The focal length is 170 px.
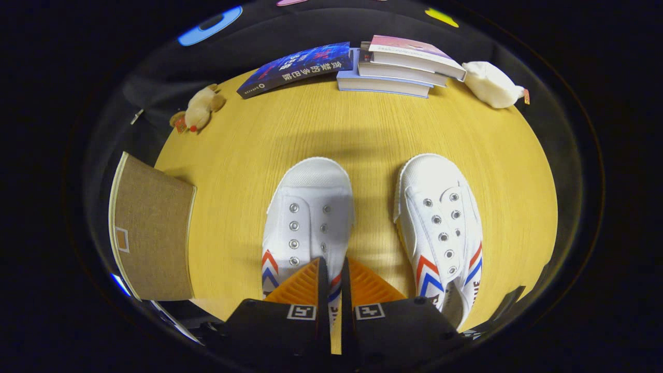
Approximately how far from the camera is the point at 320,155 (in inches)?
8.37

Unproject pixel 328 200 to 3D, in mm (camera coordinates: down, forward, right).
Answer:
(8, 159, -8)

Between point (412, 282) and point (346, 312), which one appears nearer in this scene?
point (346, 312)

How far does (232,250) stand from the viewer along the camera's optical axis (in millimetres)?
194

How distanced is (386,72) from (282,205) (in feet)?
0.91

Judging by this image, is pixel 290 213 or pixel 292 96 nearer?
pixel 290 213

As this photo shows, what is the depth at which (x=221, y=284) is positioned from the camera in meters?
0.18

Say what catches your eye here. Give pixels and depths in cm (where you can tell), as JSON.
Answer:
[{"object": "yellow wooden table", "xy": [362, 129], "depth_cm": 21.5}, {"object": "brown fabric storage box", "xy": [150, 233]}, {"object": "tan plush toy", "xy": [199, 108]}, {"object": "dark blue book", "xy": [298, 70], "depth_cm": 23.2}, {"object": "white plush toy", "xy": [489, 83]}]

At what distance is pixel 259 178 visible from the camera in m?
0.22

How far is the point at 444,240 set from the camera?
0.12 meters

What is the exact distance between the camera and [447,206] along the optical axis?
0.13 metres

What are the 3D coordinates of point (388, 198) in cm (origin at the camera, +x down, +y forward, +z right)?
(0.6, 18.1, 5.7)

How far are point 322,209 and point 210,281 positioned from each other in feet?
0.81

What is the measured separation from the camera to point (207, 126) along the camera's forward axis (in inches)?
12.32

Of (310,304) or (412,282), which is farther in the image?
(412,282)

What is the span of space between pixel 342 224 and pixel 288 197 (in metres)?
0.06

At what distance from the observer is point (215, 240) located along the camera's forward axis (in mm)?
203

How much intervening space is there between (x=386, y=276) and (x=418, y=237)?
6.8 centimetres
